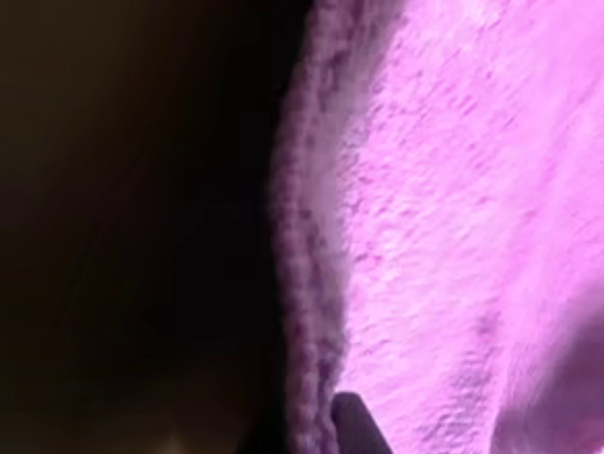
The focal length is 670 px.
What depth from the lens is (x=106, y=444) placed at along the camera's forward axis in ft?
0.265

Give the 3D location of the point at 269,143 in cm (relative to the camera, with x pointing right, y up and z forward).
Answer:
(-0.4, 1.0, 8.2)

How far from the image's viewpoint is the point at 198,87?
2.76 inches

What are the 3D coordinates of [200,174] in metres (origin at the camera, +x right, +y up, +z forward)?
(-0.011, 0.006, 0.075)

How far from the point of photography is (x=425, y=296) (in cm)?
14.7

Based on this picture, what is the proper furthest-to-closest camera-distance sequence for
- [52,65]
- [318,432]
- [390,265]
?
[390,265], [318,432], [52,65]

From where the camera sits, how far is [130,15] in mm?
60

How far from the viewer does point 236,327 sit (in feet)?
0.300

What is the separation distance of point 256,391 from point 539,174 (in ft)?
0.340

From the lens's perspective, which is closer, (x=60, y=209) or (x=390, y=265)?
(x=60, y=209)

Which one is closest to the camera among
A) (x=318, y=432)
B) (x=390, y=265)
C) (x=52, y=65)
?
(x=52, y=65)

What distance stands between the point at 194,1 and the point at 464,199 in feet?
0.307

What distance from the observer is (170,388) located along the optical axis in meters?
0.086

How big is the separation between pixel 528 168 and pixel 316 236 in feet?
0.308

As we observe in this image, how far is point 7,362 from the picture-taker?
6.4 cm

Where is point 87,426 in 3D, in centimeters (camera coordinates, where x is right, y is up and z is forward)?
(-2.4, -2.2, 7.7)

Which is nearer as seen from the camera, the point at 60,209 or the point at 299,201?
the point at 60,209

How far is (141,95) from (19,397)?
3.2 cm

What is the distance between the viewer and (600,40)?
0.172m

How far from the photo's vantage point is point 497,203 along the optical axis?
159 millimetres
